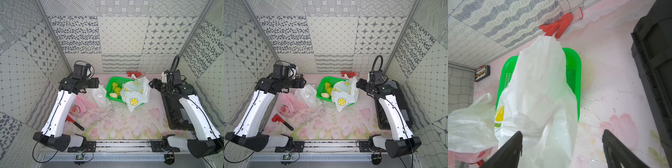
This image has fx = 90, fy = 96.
Depth check: is the point at (603, 43) in front of the point at (510, 152) from the camera's point of view?
Nope
Depth check: is the point at (471, 70) in front of the point at (529, 30) from the camera's point of view?
Nope
Depth check: is the point at (600, 51) in front of the point at (658, 127) from the camera's point of view?
Nope
